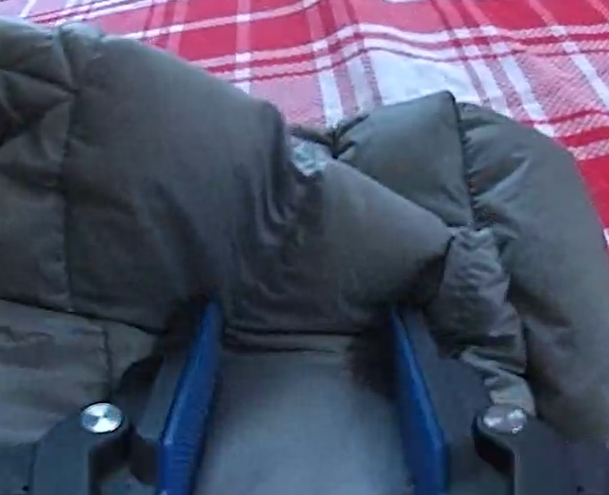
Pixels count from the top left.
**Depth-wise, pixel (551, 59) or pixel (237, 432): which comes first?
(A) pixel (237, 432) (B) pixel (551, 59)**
(A)

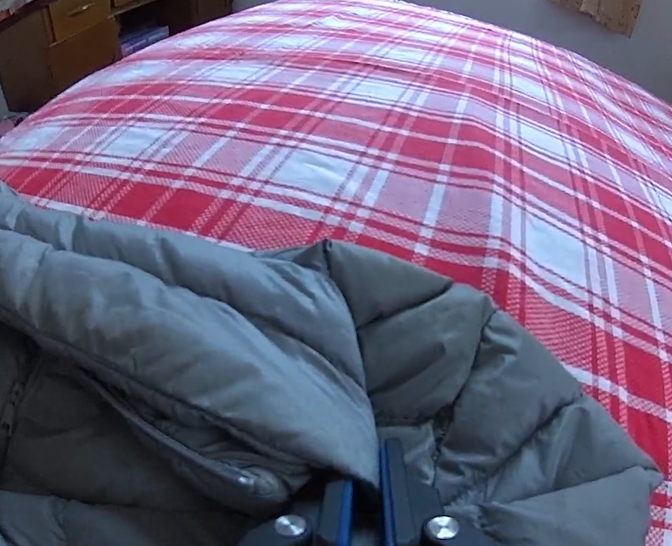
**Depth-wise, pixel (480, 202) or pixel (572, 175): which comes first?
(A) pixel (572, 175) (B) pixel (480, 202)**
(B)

